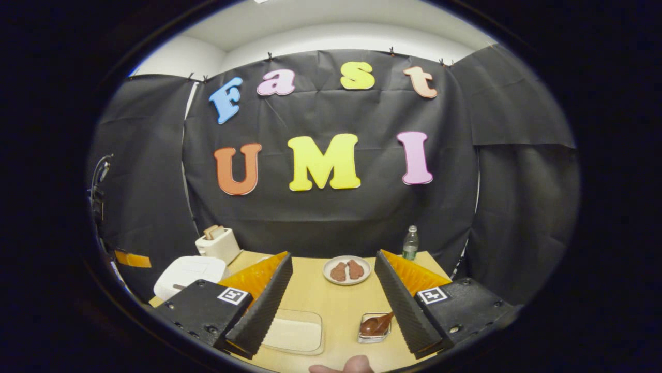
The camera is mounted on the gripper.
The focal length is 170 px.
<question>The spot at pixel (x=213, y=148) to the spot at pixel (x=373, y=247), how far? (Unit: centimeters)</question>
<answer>about 114.4 cm</answer>
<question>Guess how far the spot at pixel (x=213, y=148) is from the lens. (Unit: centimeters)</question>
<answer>about 79.7 cm</answer>
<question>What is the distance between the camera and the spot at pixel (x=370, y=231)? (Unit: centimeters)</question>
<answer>about 82.8 cm</answer>
